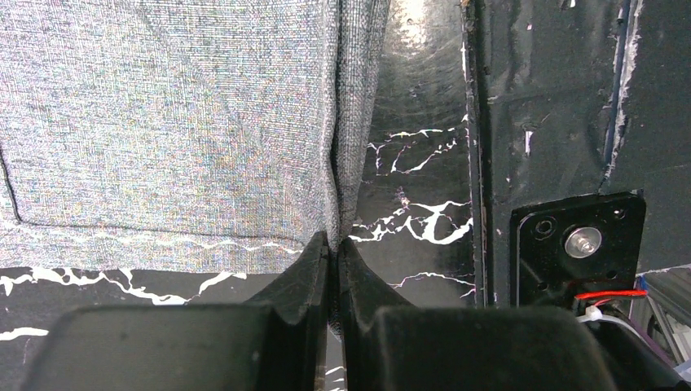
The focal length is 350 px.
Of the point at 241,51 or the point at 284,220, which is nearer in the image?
the point at 241,51

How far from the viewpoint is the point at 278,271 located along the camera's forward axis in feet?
0.657

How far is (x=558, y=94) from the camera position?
0.170m

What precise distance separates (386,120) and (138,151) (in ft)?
0.407

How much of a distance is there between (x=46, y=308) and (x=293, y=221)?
0.167 metres

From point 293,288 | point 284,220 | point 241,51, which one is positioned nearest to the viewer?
point 293,288

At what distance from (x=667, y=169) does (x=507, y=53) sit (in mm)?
111

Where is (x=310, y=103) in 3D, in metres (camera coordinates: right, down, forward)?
(-0.013, -0.045, 0.165)

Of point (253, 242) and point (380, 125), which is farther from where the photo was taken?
point (253, 242)

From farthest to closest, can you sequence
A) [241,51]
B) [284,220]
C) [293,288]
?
[284,220]
[241,51]
[293,288]

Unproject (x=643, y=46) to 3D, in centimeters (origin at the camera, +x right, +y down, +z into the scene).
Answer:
(14.0, -7.0, 16.0)

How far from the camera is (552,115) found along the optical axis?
6.86 inches

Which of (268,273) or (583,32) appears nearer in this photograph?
(583,32)

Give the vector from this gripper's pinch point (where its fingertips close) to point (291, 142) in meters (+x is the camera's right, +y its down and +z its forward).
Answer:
(-0.021, -0.045, 0.023)

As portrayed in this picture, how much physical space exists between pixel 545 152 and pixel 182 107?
18.4 centimetres

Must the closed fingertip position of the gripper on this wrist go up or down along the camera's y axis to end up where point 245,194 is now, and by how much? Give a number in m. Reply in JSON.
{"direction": "up", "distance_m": 0.020}

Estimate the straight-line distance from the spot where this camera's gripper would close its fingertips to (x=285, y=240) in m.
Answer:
0.052

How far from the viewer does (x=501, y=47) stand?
6.35 inches

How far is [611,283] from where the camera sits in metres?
0.213

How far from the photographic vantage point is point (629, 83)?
16.7 cm

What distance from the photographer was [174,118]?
0.168 m

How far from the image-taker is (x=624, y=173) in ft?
0.609

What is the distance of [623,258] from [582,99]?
0.343 ft

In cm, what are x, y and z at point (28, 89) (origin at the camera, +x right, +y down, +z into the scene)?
(-14.5, -5.1, 16.2)

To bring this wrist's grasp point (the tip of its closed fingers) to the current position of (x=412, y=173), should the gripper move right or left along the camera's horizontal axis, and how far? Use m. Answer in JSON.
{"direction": "right", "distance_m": 0.041}

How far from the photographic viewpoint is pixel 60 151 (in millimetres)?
174

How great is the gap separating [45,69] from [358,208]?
16.2 cm
